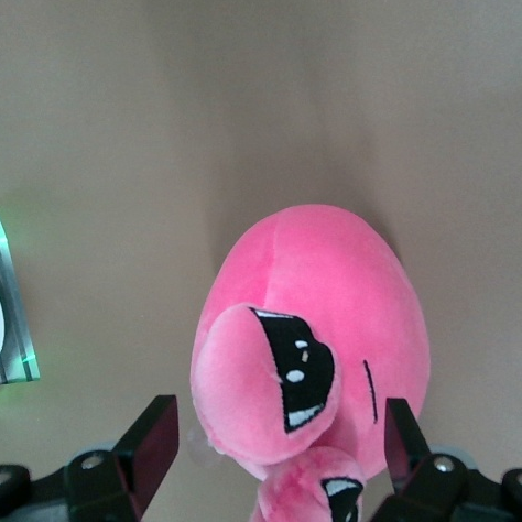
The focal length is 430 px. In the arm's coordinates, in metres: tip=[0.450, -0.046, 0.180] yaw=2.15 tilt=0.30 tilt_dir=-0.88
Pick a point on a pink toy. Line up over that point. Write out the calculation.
Pink toy: pixel (312, 335)
Spot straight below the gripper: (285, 414)
Offset right in the picture ≈ 0.005 m
Offset up in the picture ≈ 0.024 m
Picture right, in the arm's axes = (cos(yaw), sin(yaw)) = (cos(2.15), sin(2.15)) = (-0.547, 0.837)
Picture up, in the arm's axes = (-sin(yaw), cos(yaw)) = (-0.837, -0.547)
Move = offset right × picture right + offset up × picture up = 0.005 × (-0.547, 0.837) + 0.024 × (-0.837, -0.547) = (-0.023, -0.009) m
Target = tip + move = (0.450, -0.046) + (-0.023, -0.009) = (0.427, -0.055) m
Distance to move = √((-0.023)² + (-0.009)²) = 0.025 m
Lined up before the move (within 0.02 m)? 0.025 ≥ 0.02, so no
